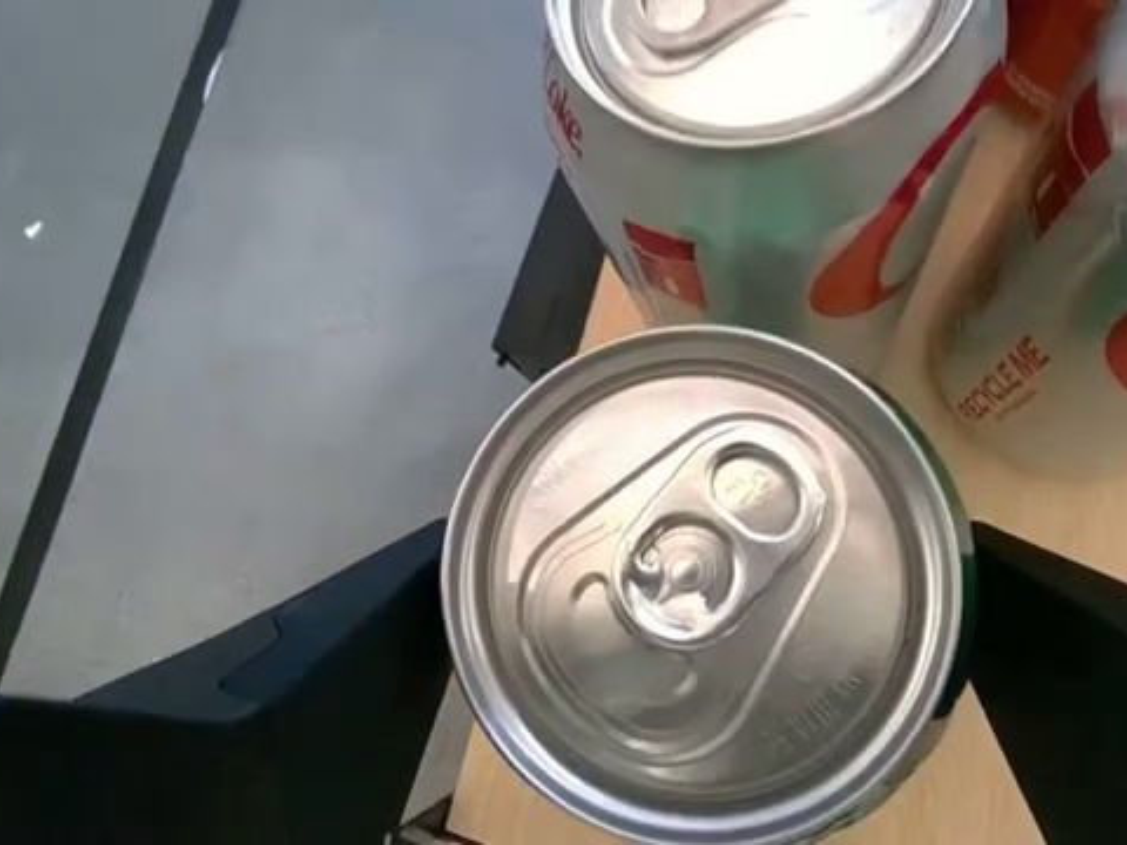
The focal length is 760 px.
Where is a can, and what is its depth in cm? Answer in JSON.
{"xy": [710, 583], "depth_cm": 8.0}
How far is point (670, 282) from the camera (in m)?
0.12
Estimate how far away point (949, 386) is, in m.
0.18
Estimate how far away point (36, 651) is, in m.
0.92
